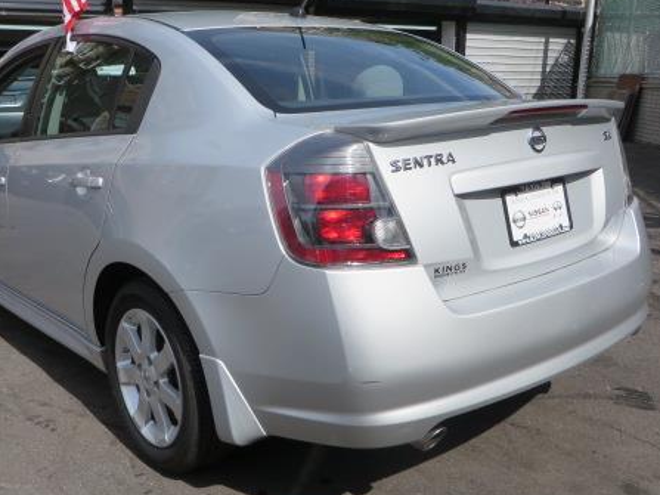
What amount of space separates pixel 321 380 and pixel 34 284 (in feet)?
6.25

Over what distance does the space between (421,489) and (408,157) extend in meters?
1.26

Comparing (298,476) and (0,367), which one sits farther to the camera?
(0,367)

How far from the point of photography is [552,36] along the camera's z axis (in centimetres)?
1847

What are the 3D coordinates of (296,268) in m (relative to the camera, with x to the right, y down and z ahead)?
(-0.10, 0.06, 2.29)

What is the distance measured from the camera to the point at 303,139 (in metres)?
2.39

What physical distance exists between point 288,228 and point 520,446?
5.03 feet

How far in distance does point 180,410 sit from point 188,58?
1.27m

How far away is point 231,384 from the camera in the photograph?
8.28 ft

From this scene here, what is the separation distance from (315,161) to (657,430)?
206cm

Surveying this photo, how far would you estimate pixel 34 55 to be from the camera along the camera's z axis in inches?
152

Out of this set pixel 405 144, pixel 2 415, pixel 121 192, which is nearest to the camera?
pixel 405 144

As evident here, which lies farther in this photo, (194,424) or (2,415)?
(2,415)

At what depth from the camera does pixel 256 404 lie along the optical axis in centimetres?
250

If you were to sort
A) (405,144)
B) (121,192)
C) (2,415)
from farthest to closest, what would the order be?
(2,415), (121,192), (405,144)

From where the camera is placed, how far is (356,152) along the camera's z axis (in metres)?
2.33

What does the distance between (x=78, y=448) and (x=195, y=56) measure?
162cm

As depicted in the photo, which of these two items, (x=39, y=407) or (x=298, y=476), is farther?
(x=39, y=407)

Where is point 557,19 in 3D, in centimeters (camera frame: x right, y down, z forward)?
(504, -506, 1813)

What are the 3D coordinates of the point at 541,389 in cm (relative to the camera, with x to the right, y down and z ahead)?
(96, 65, 371)

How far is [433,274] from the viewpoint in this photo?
240 centimetres

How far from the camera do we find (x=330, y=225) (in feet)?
7.54

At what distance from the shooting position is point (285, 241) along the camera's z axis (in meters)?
2.31
